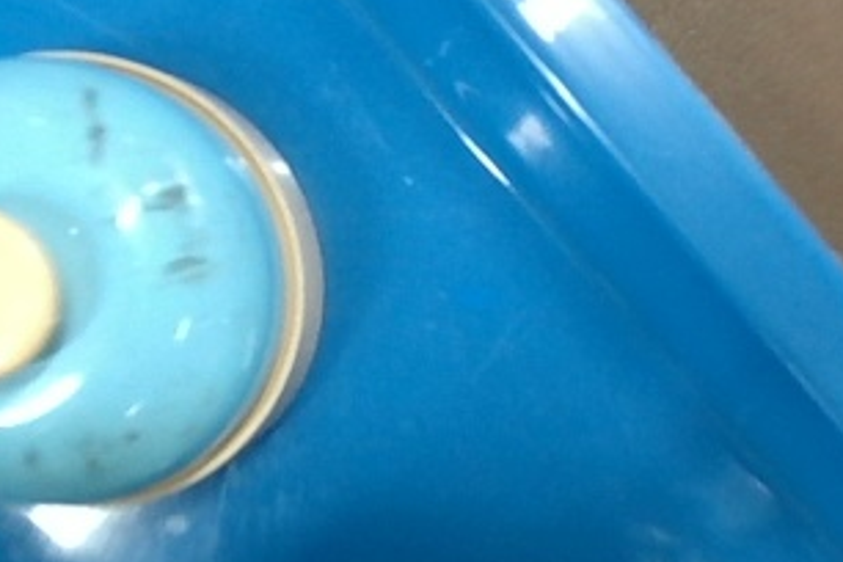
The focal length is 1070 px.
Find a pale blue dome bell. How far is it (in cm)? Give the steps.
Pixel: (64, 254)
Edges: (63, 53), (63, 502)
Span in the image = 502 - 53 = 449 px
Physical span: about 5.6 cm
Distance = focal length * physical span / span in the image = 1070 * 5.6 / 449 = 13.3 cm
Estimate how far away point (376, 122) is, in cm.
16.2
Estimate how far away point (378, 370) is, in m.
0.166
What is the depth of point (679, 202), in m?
0.136
